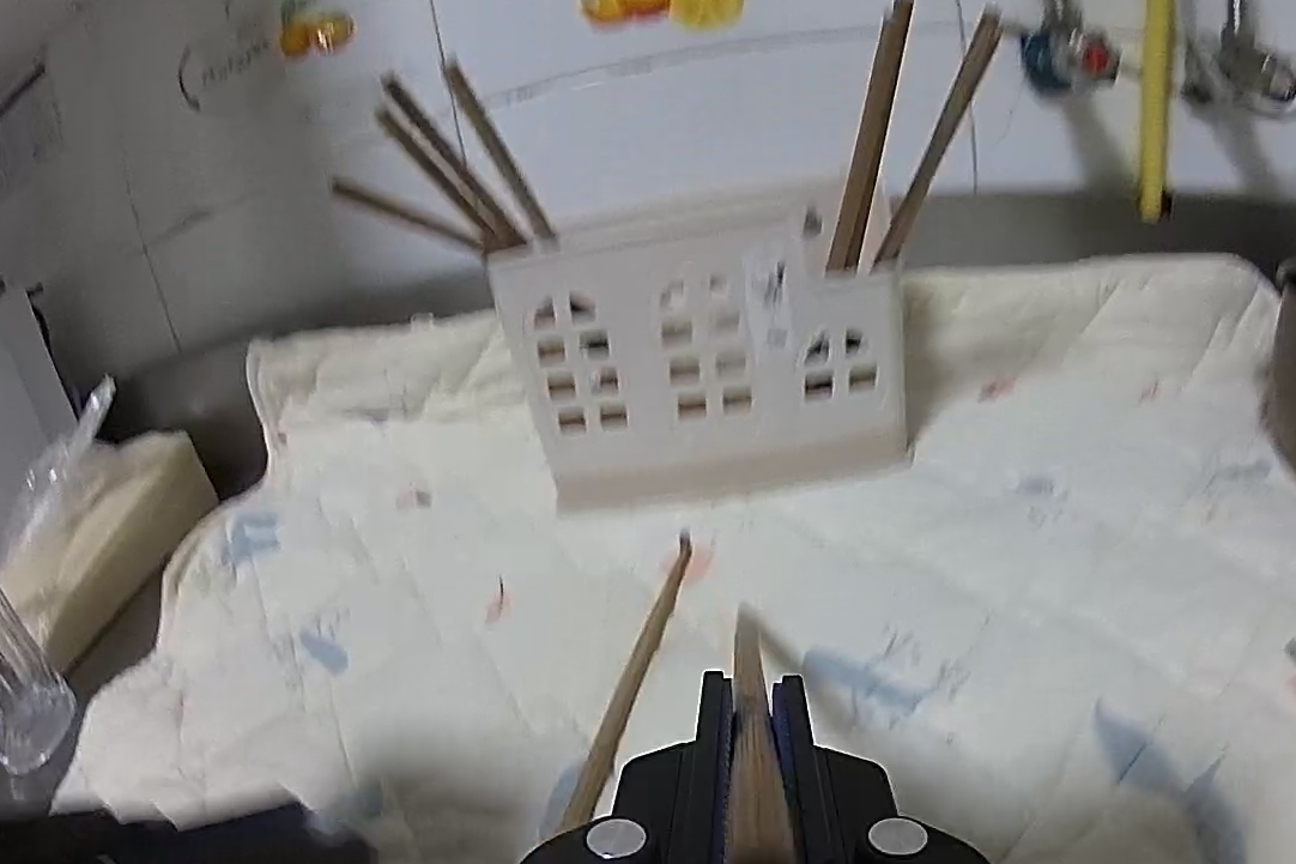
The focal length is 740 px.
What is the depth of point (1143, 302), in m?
0.421
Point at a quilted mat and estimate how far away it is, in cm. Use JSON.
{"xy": [1164, 609], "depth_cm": 26.0}
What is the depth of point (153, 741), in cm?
27.1
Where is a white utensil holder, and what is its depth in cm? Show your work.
Pixel: (715, 381)
Edges: (524, 384), (902, 319)
Size in pixels = √((902 - 524)² + (384 - 319)²) = 384 px
True size ≈ 18.7 cm
Depth = focal length · true size / size in pixels = 740 · 18.7 / 384 = 36.0 cm
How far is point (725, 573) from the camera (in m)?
0.328
